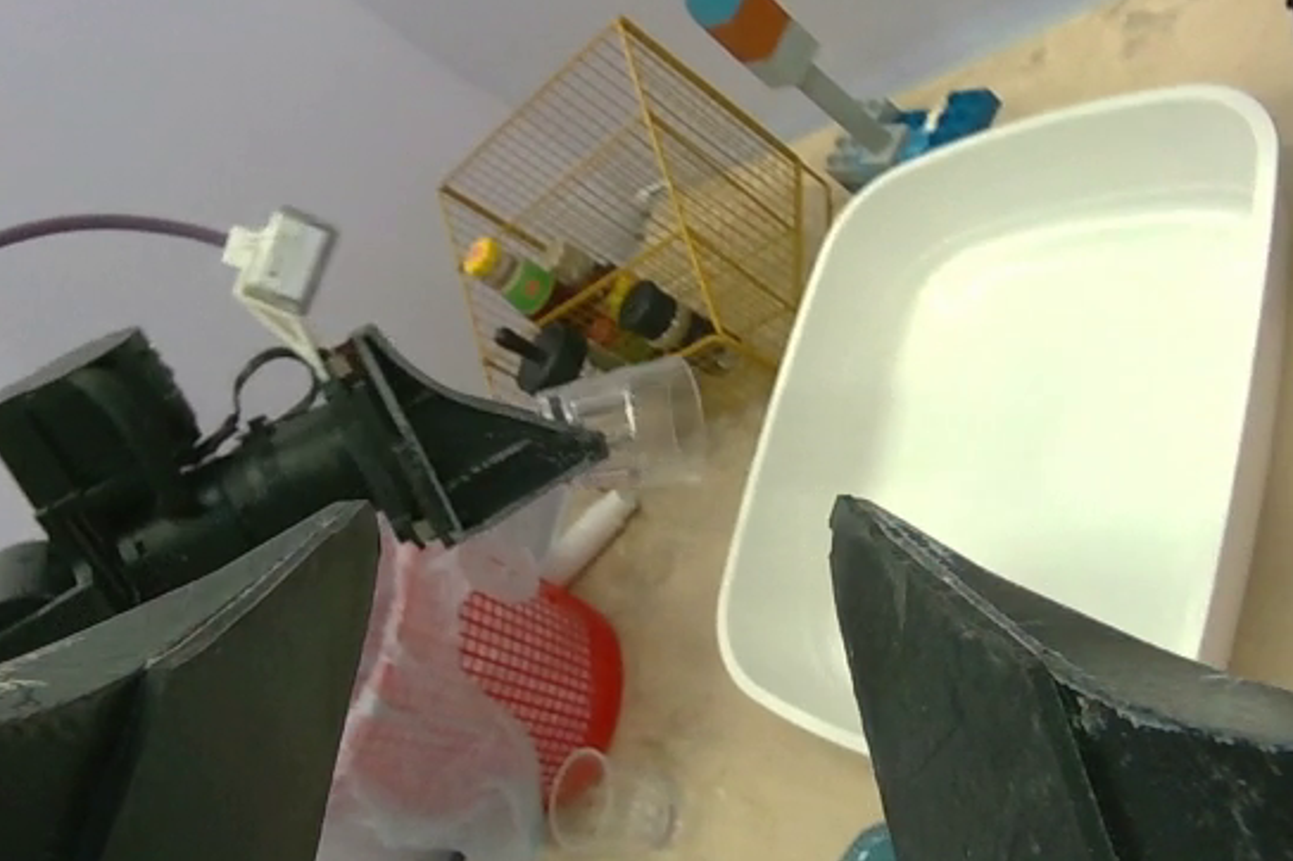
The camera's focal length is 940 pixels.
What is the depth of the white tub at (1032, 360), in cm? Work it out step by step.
Physical span ≈ 27.6 cm
Edge pixels: (781, 376), (1266, 457)
Span in pixels = √((1266 - 781)² + (457 - 376)²) = 492 px
Depth = focal length · physical span / span in pixels = 940 · 27.6 / 492 = 52.7 cm
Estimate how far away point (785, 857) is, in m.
0.556
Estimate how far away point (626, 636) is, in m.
0.759
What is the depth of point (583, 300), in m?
0.721
